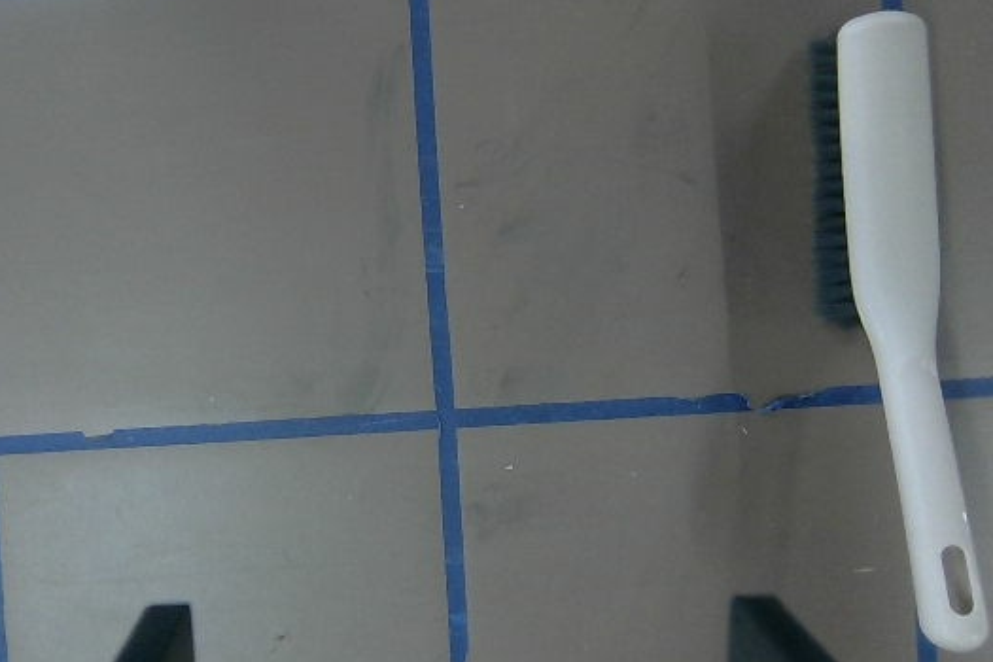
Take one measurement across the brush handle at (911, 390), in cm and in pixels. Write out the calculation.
Actual size ≈ 27.2 cm
Endpoints: (873, 15), (938, 643)
Apparent size = √((938 - 873)² + (643 - 15)²) = 631 px
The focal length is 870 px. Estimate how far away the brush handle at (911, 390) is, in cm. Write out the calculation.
Distance from the camera = focal length · actual size / apparent size = 870 · 27.2 / 631 = 37.5 cm
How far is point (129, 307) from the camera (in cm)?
45.9
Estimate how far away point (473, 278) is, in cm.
45.2
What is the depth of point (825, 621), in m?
0.450
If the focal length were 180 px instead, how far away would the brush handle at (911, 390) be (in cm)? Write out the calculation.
Distance from the camera = focal length · actual size / apparent size = 180 · 27.2 / 631 = 7.8 cm
